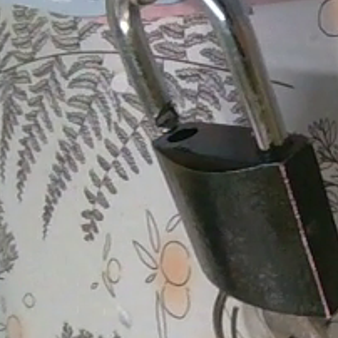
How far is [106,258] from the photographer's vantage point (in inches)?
6.80

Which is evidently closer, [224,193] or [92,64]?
[224,193]

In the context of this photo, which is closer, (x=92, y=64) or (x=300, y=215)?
(x=300, y=215)

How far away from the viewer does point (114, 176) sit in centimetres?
17.0

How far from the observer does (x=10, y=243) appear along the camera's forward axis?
21.3 cm

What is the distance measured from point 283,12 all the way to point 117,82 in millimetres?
57

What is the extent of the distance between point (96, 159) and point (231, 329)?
0.206ft

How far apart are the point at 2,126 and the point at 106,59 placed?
5.9cm

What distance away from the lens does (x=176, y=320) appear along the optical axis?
0.150 m

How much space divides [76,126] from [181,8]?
2.05 inches

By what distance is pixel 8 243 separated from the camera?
214 millimetres

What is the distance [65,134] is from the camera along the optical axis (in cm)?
18.9

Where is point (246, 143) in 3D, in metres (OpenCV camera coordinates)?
(0.011, -0.004, 0.096)

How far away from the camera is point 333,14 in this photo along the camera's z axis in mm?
117

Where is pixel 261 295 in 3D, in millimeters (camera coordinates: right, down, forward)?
(15, 20, 102)

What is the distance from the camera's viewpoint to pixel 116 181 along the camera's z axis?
0.169 m

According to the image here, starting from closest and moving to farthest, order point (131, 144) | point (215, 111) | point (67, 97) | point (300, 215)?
point (300, 215)
point (215, 111)
point (131, 144)
point (67, 97)

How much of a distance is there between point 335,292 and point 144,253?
7.1 centimetres

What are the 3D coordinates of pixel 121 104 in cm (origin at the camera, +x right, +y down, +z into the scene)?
(-1.1, -1.6, 16.9)

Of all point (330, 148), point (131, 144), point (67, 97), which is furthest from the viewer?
point (67, 97)

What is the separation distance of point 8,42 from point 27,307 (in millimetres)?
81

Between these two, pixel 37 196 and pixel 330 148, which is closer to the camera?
pixel 330 148

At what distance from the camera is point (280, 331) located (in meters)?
0.121
